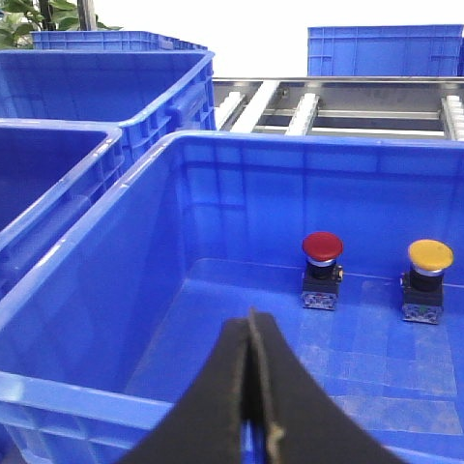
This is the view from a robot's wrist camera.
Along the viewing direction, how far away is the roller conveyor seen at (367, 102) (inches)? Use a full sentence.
Relative to the camera, the roller conveyor seen at (367, 102) sits at a depth of 35.0in.
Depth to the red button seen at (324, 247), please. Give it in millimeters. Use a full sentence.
The estimated depth of the red button seen at (324, 247) from the camera is 421mm.
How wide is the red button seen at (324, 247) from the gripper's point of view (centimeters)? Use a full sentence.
The true width of the red button seen at (324, 247) is 3.6cm.
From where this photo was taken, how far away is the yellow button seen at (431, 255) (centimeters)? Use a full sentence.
Along the camera's viewing axis, the yellow button seen at (431, 255) is 40.1cm out.
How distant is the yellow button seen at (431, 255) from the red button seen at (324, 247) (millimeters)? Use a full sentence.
Going straight from the red button seen at (324, 247) to the yellow button seen at (431, 255) covers 89mm.
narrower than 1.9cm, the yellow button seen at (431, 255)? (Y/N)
N
